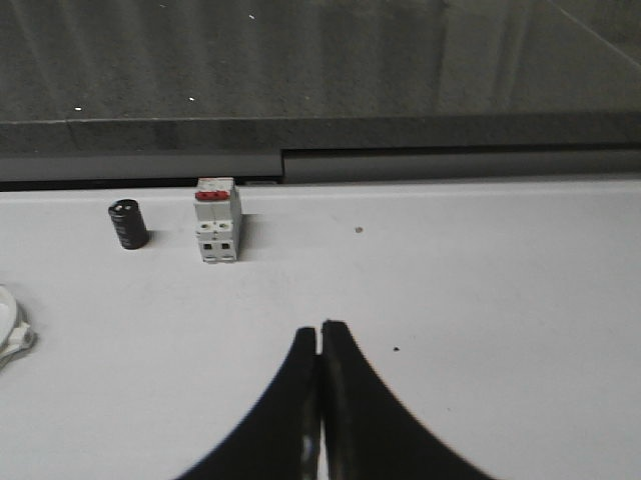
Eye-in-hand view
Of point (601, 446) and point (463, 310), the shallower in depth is point (601, 446).
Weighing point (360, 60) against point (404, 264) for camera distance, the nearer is point (404, 264).
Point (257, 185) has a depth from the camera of 613 mm.
